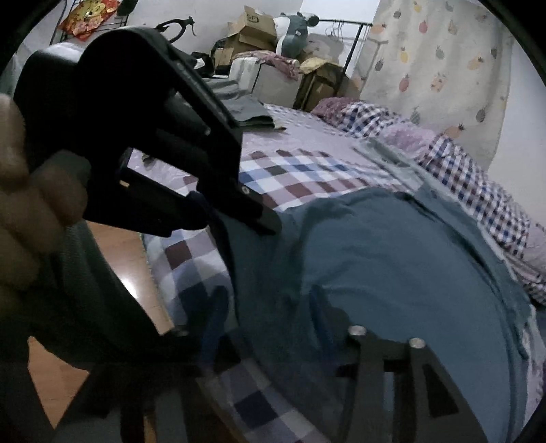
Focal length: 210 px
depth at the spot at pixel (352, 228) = 0.192m
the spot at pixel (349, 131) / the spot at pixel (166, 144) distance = 0.986m
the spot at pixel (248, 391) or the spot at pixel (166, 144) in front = the spot at pixel (166, 144)
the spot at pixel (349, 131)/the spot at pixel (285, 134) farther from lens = the spot at pixel (349, 131)
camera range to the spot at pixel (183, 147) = 0.084m
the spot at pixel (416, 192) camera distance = 0.434m
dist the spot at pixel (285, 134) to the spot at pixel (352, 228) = 0.258m
